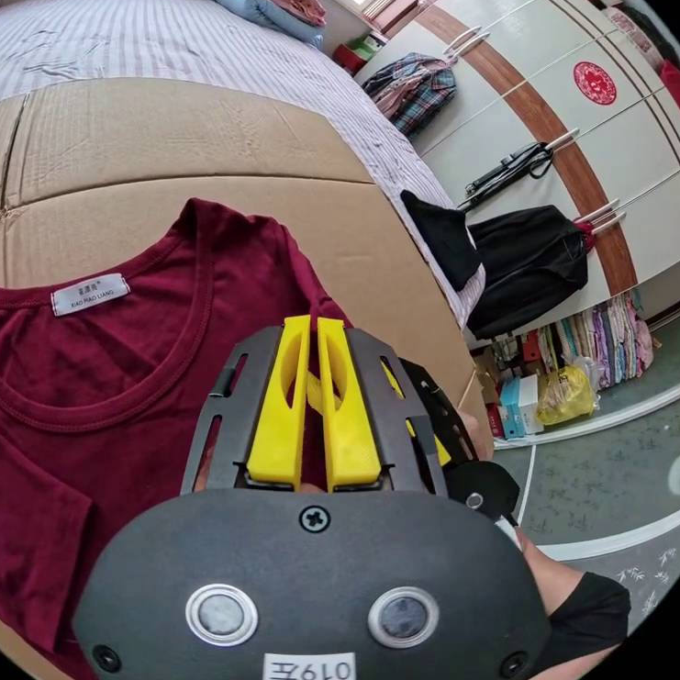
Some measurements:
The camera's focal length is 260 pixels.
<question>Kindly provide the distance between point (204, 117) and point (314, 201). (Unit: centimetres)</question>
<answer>34.6 cm</answer>
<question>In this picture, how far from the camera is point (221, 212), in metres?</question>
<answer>It's about 0.341 m away.</answer>
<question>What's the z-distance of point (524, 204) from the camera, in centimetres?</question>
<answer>Depth: 203.6 cm.</answer>
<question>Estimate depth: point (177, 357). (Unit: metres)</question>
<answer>0.275 m or so.</answer>
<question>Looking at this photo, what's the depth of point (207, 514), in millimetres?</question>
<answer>About 48 mm.</answer>
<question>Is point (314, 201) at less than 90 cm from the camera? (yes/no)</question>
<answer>Yes.</answer>
